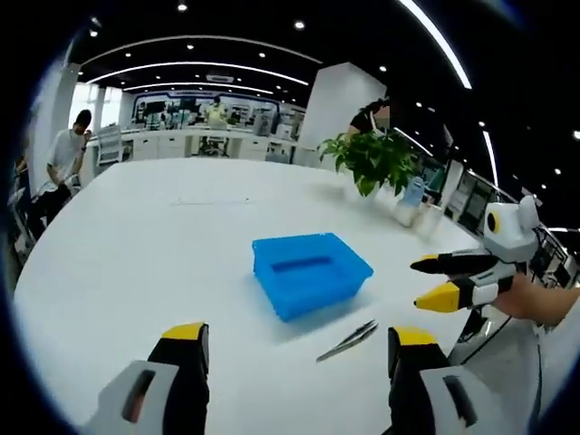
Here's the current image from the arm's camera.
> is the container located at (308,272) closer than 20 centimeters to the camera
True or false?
False
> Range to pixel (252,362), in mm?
Estimated at 182 millimeters.
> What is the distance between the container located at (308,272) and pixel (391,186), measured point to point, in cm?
That's roughly 52.2 centimeters.
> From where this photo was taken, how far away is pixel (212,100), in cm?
It's about 363.5 centimeters away.
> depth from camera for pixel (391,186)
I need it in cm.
About 65.6 centimeters from the camera.
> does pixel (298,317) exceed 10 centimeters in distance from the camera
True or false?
True
